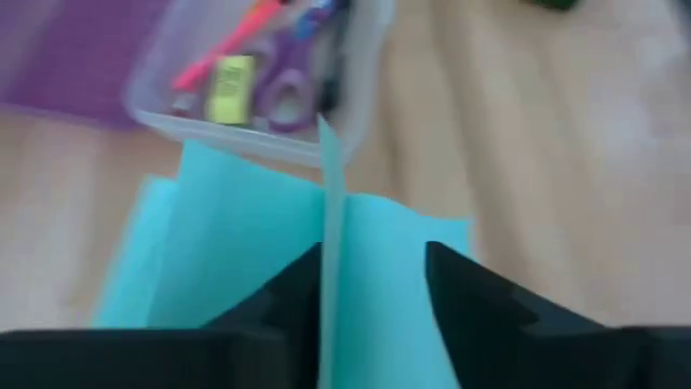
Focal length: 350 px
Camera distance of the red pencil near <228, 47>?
approx. 9.5 inches
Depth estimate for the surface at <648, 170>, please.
approx. 8.3 inches
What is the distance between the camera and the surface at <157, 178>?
approx. 8.7 inches
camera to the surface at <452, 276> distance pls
approx. 3.3 inches
